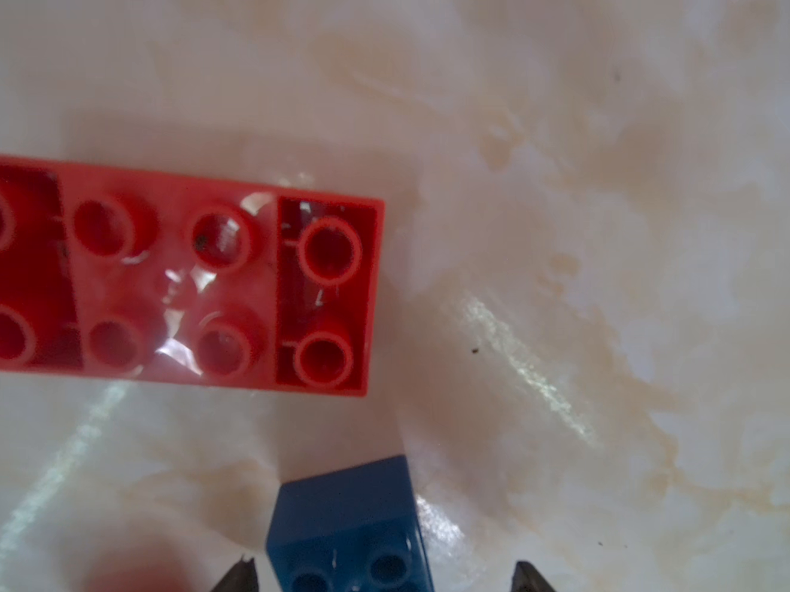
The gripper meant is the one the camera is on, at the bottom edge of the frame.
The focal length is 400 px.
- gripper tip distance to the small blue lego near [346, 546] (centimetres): 1.8
